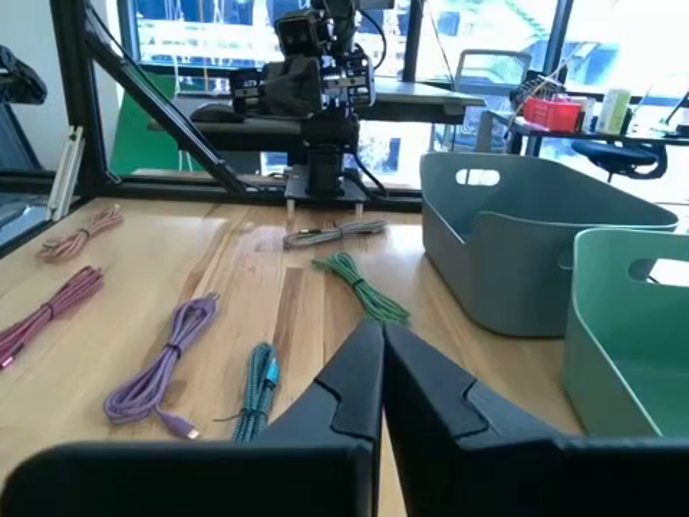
### Along the gripper's pointing direction, how far is the fingertip plane from the green bin at (679, 368)?
0.242m

### Which side would I find the green bin at (679, 368) on relative to my fingers, left or right?
right

### Range to the blue-grey bin at (500, 227)?
0.388m

### In this picture, the blue-grey bin at (500, 227) is left of the gripper or right?
right

### Which direction along the image's vertical axis must the gripper shift to point at the green bin at (679, 368)?
down

